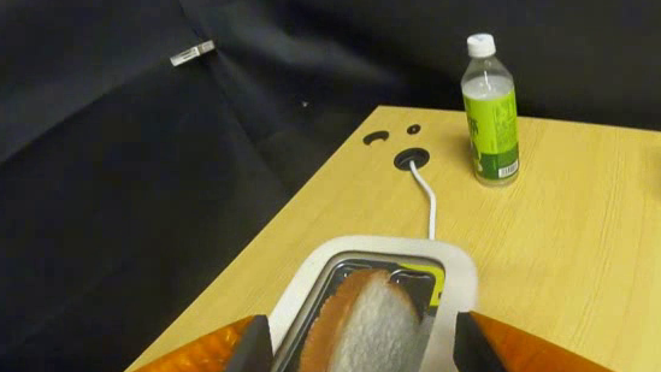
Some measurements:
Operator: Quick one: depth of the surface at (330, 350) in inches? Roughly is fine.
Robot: 6
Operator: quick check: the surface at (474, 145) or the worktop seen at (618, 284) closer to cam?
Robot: worktop seen at (618, 284)
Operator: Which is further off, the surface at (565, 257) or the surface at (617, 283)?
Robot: surface at (565, 257)
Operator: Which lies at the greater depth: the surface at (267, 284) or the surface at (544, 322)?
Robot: surface at (267, 284)
